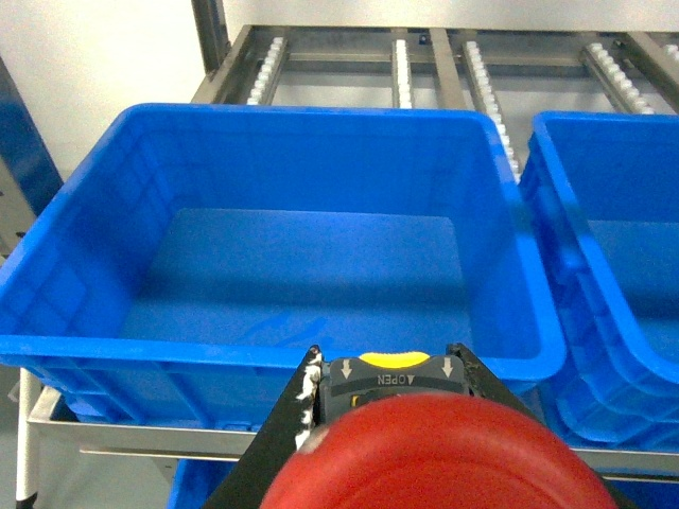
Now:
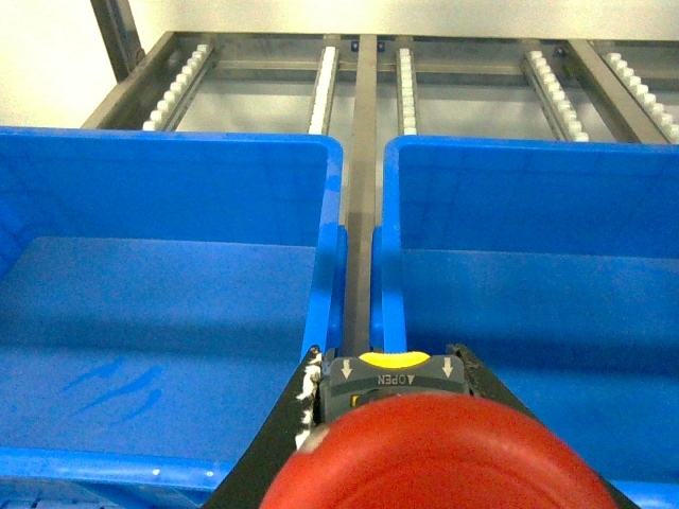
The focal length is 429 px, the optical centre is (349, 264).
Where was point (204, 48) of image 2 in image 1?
[280, 41]
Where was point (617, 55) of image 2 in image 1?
[674, 47]
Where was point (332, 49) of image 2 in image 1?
[403, 41]
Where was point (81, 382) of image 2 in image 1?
[256, 331]
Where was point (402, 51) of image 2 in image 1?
[470, 44]
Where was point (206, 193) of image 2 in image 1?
[355, 165]
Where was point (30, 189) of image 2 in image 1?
[192, 162]
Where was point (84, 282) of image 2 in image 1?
[235, 247]
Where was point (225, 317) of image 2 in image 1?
[373, 277]
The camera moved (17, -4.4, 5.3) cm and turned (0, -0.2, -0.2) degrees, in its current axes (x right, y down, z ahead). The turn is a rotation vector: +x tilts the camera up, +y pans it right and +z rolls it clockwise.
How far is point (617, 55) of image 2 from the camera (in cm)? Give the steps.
In image 1: (674, 47)
Lens distortion: small
Without the rotation = (674, 47) rotated by (0, 0.2, 0.2) degrees = (677, 48)
Parallax in x = 677 - 617 = 60 px
Pixels from centre = 677 - 349 = 328 px
Depth = (focal length · move right - pixels from centre · move ahead) / parallax = (429 · 17 - 328 · 5.3) / 60 = (7293 - 1738.4) / 60 = 5554.6 / 60 = 92.6 cm
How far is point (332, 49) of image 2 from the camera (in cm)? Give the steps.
In image 1: (403, 41)
Lens distortion: small
Without the rotation = (403, 41) rotated by (0, 0.2, 0.2) degrees = (405, 41)
Parallax in x = 405 - 332 = 73 px
Pixels from centre = 405 - 349 = 56 px
Depth = (focal length · move right - pixels from centre · move ahead) / parallax = (429 · 17 - 56 · 5.3) / 73 = (7293 - 296.8) / 73 = 6996.2 / 73 = 95.8 cm
